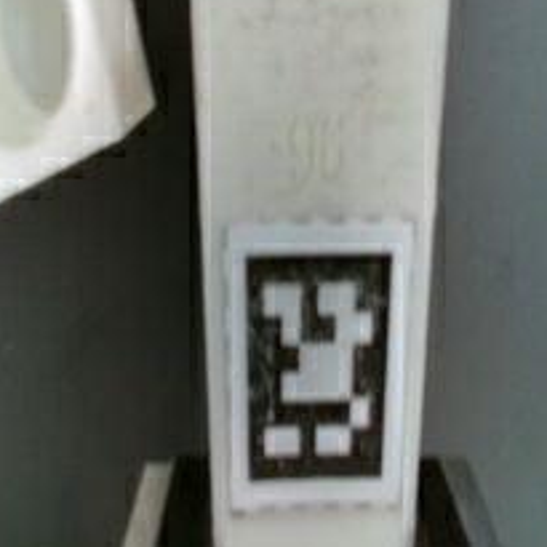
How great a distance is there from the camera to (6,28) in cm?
9.8

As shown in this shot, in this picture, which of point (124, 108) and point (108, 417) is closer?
point (124, 108)

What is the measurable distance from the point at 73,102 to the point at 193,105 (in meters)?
0.035

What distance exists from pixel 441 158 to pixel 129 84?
8.2 cm

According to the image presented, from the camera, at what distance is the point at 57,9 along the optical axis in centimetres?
10.0

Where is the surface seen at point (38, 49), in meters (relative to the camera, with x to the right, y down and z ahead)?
(-0.056, -0.030, 0.101)

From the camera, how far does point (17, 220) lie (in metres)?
0.112

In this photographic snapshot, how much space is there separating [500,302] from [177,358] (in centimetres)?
9.6

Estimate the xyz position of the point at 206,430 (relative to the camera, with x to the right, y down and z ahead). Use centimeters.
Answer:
(-2.0, 2.7, 12.7)

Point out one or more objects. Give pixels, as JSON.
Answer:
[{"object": "black-and-white tag", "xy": [316, 353]}]

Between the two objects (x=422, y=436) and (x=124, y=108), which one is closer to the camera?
(x=124, y=108)

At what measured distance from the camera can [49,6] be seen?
99 mm

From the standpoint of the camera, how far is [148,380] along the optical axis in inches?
4.85

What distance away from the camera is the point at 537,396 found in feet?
0.439

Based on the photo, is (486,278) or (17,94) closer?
(17,94)

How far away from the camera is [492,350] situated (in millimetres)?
130

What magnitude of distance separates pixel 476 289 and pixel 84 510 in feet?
0.406

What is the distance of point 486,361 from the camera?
0.130m
